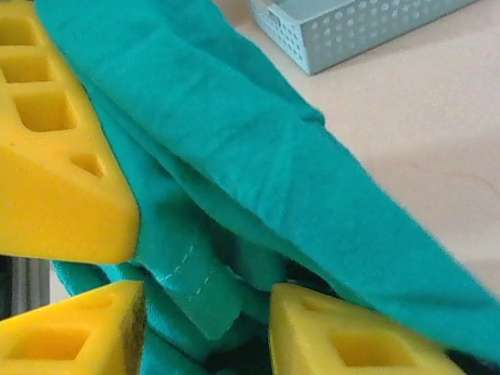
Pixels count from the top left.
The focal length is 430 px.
Question: What distance separates the teal cloth at (246,190) from the camera? Roughly is fine.
Answer: Around 7cm.

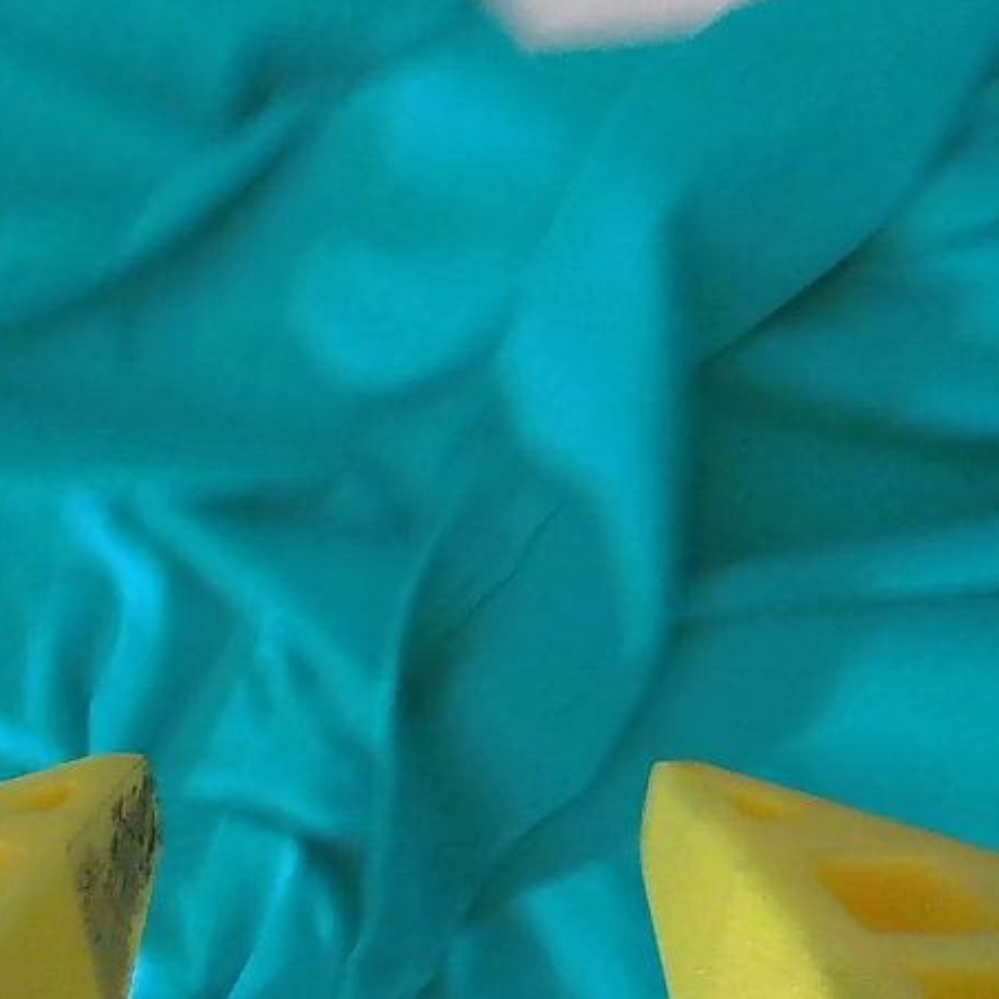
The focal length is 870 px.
Question: What distance separates the teal cloth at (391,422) from the camera? Roughly is fine.
Answer: Around 20cm.

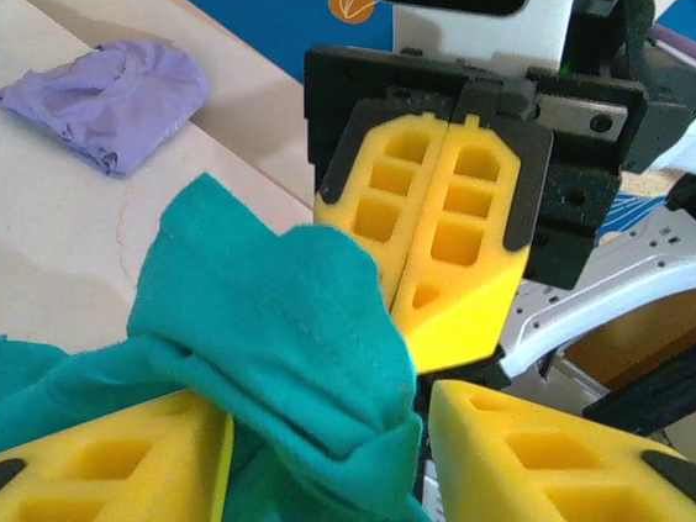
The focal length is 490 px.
Question: What distance separates the teal cloth at (253,317) from the camera? Roughly is fine.
Answer: Around 8cm.

